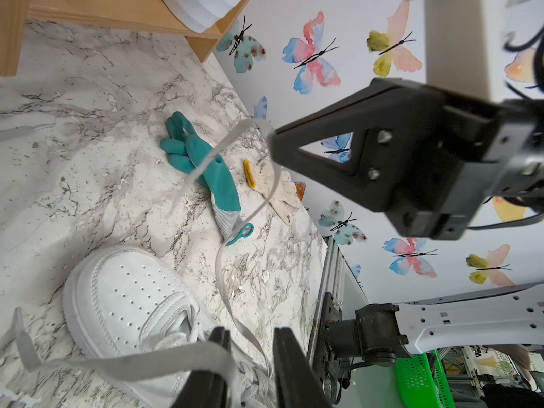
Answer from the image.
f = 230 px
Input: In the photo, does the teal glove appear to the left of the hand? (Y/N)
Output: Y
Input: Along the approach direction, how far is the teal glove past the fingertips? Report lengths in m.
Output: 0.265 meters
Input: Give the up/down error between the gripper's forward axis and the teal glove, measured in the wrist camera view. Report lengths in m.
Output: up 0.010 meters
